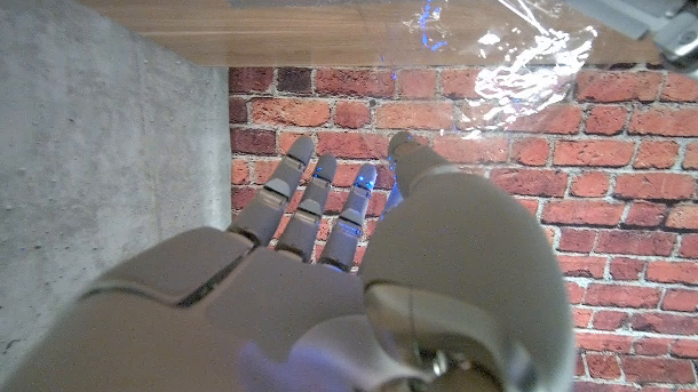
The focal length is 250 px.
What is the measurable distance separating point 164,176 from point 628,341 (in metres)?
1.227

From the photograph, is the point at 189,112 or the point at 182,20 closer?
the point at 182,20

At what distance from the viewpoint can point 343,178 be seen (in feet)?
2.145

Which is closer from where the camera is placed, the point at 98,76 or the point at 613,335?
the point at 98,76

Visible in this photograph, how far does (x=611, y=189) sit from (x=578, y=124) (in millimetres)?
174

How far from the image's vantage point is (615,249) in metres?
0.630

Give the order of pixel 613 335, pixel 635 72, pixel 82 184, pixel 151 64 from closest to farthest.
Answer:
pixel 82 184 < pixel 151 64 < pixel 635 72 < pixel 613 335

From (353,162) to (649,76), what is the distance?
682mm

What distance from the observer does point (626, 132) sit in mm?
584

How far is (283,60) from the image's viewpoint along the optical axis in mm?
570

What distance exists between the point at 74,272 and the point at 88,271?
0.062 feet

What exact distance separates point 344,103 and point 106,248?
1.710ft

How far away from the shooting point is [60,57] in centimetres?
35.5

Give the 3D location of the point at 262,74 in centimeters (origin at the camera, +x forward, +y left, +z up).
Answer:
(62.3, 20.7, 26.8)

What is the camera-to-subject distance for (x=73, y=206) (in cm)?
37.2

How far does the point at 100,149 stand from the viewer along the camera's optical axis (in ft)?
1.335

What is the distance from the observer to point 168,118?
1.791 ft

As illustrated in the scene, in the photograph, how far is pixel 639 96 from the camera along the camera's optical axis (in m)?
0.570

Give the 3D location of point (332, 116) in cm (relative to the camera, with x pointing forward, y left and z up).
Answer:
(62.9, 4.0, 18.0)

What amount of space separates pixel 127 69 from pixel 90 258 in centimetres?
29.8

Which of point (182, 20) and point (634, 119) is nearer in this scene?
point (182, 20)

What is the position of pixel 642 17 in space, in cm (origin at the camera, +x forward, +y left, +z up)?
(10.8, -12.3, 6.9)

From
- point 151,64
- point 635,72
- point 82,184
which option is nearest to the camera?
point 82,184
